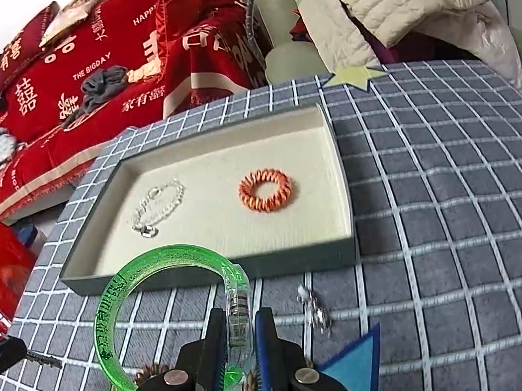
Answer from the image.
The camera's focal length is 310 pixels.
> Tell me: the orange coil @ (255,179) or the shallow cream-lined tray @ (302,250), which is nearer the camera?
shallow cream-lined tray
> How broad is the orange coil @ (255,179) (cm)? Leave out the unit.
5.2
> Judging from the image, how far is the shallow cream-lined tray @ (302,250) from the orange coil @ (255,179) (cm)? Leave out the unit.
12.5
